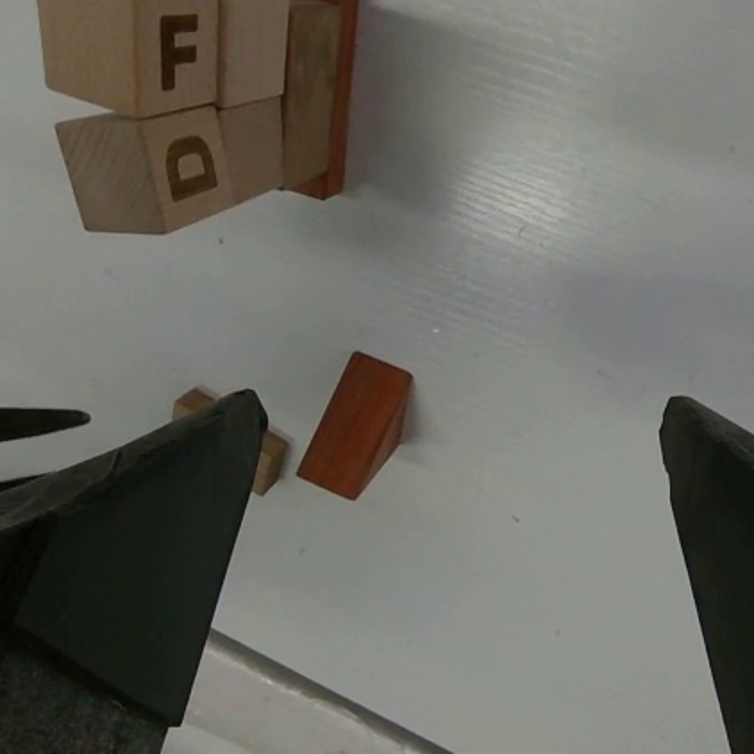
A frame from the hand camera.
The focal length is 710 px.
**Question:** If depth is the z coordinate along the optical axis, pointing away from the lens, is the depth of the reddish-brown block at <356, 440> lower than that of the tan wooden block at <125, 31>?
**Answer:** No

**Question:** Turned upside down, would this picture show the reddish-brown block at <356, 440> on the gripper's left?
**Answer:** No

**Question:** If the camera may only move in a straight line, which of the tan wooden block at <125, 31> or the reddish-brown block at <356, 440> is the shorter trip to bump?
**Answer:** The tan wooden block

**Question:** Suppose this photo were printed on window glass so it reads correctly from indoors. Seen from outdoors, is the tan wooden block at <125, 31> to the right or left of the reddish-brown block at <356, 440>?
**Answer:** Right

